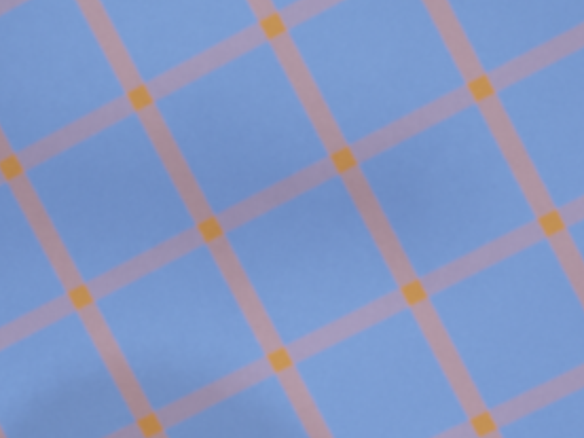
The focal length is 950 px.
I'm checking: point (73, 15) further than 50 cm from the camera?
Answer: No.
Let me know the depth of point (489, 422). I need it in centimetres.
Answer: Along the camera's viewing axis, point (489, 422) is 22.3 cm out.
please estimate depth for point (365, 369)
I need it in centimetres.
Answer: Seen from the camera, point (365, 369) lies at a depth of 22.0 cm.
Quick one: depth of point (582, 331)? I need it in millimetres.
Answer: The camera is separated from point (582, 331) by 222 mm.
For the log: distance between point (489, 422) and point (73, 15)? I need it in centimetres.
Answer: Measured point to point, point (489, 422) and point (73, 15) are 13.1 cm apart.
